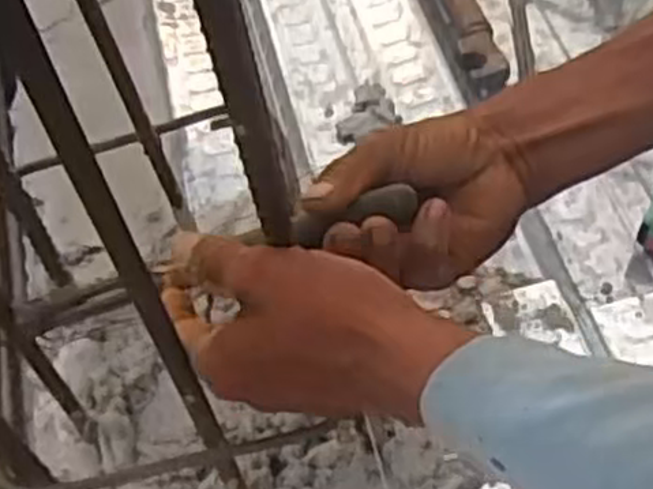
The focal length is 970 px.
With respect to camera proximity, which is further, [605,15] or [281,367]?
[605,15]

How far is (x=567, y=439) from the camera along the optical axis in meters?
0.326

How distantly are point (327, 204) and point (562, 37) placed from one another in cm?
51.6

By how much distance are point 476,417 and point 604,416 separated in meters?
0.044

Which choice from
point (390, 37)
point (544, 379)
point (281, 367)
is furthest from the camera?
point (390, 37)

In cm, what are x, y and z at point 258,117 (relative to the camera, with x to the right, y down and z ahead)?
(-2.3, -4.4, 34.0)

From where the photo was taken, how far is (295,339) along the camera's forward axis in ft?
1.235

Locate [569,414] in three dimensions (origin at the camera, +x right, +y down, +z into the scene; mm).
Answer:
(84, 59, 331)

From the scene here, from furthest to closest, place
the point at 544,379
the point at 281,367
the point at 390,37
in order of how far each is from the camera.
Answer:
the point at 390,37 → the point at 281,367 → the point at 544,379

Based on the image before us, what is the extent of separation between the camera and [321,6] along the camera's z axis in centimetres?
86.1

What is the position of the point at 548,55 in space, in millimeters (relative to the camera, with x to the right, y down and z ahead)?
(202, -171, 861)

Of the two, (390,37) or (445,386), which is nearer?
(445,386)

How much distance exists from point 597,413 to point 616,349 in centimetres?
35.9

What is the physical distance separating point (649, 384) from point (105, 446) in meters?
0.396

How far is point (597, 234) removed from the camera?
28.34 inches

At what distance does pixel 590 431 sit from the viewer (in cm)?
32.6

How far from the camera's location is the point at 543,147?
0.460 m

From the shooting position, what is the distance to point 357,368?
0.368m

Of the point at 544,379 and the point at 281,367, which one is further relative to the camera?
the point at 281,367

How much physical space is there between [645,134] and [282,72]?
1.345 feet

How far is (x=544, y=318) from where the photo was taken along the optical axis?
624 mm

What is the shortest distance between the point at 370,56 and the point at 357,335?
491 mm

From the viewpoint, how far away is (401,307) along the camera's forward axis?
372mm
